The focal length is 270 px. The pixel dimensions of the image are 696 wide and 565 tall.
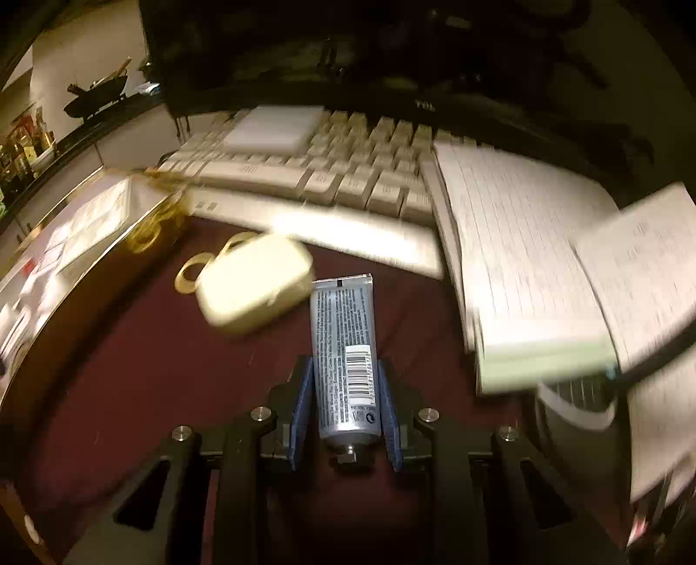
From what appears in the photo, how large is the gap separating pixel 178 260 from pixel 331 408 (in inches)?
5.93

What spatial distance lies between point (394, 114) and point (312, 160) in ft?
0.333

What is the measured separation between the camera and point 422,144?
20.6 cm

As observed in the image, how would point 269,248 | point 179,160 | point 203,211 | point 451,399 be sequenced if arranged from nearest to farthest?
1. point 451,399
2. point 269,248
3. point 203,211
4. point 179,160

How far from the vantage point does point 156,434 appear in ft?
0.323

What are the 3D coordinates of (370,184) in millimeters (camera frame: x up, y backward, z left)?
(78, -183, -18)

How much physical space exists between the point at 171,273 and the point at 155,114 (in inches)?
40.35

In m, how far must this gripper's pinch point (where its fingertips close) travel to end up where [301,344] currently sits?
0.027

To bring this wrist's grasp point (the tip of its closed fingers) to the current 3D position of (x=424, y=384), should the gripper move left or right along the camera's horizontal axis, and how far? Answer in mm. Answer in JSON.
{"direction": "right", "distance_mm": 38}

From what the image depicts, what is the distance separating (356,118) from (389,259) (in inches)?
6.50

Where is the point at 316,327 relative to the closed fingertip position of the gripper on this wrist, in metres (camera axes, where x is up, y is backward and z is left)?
(0.020, 0.001, 0.015)

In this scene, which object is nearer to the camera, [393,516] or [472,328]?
[393,516]

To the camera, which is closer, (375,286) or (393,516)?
(393,516)

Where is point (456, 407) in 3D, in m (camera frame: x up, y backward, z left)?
(-0.055, -0.115, -0.054)

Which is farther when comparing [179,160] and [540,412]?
[179,160]

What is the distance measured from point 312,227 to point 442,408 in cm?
14.0

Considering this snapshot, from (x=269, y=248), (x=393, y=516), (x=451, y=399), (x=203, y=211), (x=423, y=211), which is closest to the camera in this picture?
(x=393, y=516)

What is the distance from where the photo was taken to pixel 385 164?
19.4cm

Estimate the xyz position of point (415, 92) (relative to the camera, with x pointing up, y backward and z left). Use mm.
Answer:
(184, -191, -64)

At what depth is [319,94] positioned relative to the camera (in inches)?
8.59

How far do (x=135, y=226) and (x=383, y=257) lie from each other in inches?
6.63

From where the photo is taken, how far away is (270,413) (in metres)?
0.079

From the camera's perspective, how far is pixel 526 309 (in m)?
0.115

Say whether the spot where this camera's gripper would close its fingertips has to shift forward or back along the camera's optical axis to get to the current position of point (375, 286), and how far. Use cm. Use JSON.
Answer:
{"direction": "forward", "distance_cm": 2.9}

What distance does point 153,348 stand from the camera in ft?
0.420

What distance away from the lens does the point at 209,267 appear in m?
0.144

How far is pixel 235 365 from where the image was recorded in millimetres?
126
